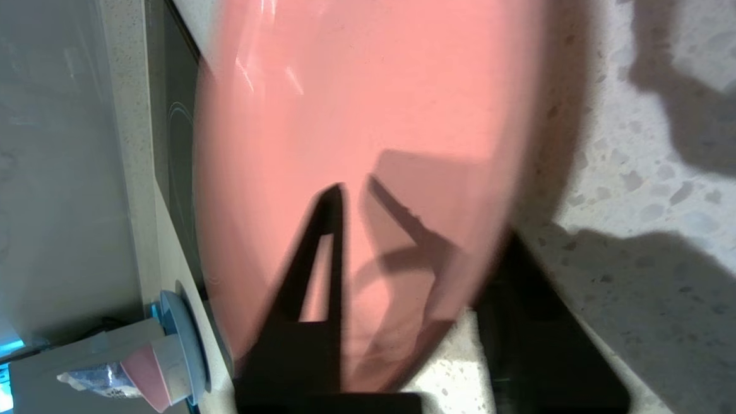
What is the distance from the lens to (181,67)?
39.9 cm

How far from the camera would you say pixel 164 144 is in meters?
0.557

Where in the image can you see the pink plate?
(365, 141)

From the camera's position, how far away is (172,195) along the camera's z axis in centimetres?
59.8

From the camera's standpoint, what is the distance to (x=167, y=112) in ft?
1.637

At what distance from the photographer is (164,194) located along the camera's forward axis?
65.3 centimetres

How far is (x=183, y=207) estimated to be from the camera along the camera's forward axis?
54.7 centimetres
